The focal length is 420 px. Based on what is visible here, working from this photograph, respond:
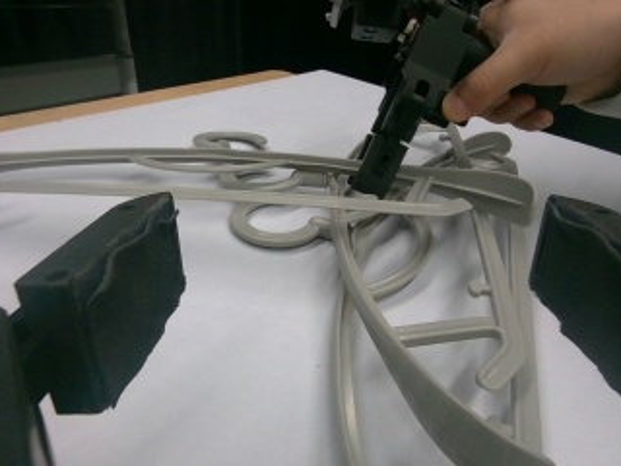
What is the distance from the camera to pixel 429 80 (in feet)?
0.771

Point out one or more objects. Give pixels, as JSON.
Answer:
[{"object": "hangers", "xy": [422, 199]}]

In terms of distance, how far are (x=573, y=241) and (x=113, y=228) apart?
90 mm

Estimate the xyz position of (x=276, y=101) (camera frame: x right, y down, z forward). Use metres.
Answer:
(-0.041, -0.161, 0.521)

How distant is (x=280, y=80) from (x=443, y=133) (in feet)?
0.845

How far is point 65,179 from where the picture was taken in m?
0.317

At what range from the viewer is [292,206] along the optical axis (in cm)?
31.1

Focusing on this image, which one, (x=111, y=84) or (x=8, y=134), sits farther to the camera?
(x=111, y=84)

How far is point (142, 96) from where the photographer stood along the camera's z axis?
0.554m

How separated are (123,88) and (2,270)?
175.5cm

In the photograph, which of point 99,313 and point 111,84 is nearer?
point 99,313

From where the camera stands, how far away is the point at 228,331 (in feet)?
0.680

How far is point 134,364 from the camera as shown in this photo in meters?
0.079

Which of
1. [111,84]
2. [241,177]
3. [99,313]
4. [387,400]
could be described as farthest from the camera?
[111,84]

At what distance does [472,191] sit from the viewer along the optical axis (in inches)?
10.45

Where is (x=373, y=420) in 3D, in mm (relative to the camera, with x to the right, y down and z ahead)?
(26, 77, 173)

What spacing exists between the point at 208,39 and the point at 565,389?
1945 millimetres

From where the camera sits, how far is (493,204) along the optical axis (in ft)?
0.859
